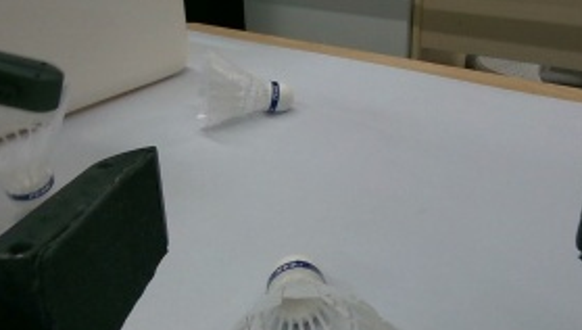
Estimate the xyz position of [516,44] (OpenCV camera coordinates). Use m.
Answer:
(0.715, -0.380, 1.359)

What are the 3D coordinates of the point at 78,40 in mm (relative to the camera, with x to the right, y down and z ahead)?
(-178, -105, 392)

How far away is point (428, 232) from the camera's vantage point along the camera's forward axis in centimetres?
24.5

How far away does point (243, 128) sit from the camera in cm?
37.5

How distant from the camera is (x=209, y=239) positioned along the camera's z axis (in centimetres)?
25.5

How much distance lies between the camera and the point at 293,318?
0.627ft

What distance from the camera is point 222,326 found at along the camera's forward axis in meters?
0.203

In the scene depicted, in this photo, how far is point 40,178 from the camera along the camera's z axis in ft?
0.935

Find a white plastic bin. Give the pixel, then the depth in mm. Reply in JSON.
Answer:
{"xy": [46, 1], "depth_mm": 361}

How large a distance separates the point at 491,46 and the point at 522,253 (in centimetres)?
136.9

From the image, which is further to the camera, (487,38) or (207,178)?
(487,38)

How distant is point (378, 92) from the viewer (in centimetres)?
42.4

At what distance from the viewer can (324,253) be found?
0.780ft

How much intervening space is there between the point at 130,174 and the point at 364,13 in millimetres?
1625

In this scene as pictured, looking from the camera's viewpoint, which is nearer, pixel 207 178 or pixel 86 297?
pixel 86 297

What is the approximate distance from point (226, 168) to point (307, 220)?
8.5cm

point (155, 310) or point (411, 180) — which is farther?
point (411, 180)

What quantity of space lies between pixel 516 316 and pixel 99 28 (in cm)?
38.5
